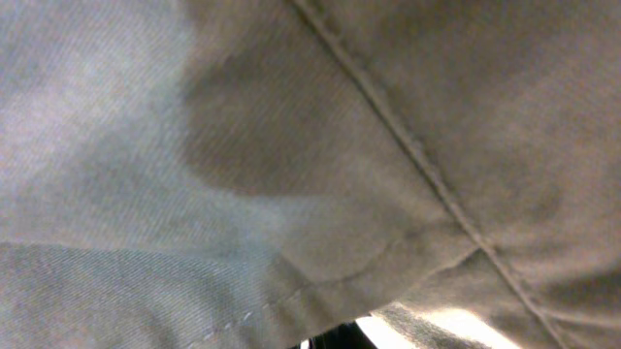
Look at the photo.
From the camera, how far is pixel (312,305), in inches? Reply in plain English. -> The camera is 2.9 inches from pixel (312,305).
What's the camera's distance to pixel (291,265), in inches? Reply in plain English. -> Close to 2.9 inches.
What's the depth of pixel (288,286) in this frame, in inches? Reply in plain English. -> Looks like 3.0 inches.
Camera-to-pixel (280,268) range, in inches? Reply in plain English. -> That's 2.9 inches.
